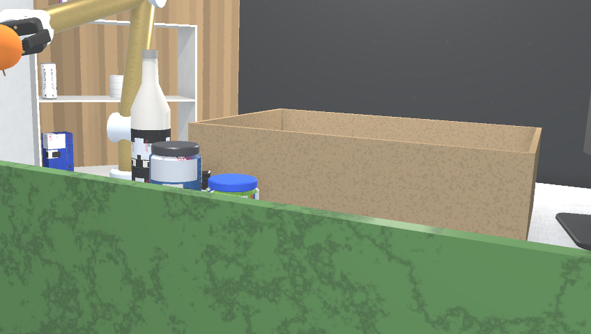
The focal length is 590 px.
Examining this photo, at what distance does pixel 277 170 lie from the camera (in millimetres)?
1028

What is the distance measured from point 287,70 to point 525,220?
3.381ft

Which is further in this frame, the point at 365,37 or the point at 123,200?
the point at 365,37

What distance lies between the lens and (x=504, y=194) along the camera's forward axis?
0.880m

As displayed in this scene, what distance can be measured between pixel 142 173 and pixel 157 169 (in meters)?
0.203

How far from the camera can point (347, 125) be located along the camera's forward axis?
137.5 cm

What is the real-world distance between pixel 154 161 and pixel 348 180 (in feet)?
1.045

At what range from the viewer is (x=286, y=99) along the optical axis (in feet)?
5.837

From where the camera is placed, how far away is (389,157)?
3.093ft

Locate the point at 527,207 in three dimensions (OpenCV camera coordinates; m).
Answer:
(0.344, 0.059, 0.870)

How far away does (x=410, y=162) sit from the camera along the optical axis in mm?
930

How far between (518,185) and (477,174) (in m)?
0.062

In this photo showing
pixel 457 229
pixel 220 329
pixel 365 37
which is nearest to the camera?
pixel 220 329

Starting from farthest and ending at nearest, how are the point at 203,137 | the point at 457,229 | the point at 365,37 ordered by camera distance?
the point at 365,37 > the point at 203,137 > the point at 457,229

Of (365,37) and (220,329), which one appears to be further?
(365,37)

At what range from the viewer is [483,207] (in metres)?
0.896

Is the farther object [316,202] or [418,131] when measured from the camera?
[418,131]

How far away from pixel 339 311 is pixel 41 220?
349 mm

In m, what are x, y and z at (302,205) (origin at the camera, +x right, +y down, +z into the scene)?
(0.013, 0.067, 1.019)

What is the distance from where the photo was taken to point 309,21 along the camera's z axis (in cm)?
170.7

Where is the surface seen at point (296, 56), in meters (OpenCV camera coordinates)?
(0.003, -0.330, 1.742)

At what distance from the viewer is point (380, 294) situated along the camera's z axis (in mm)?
475

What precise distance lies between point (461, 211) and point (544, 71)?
28.55 inches
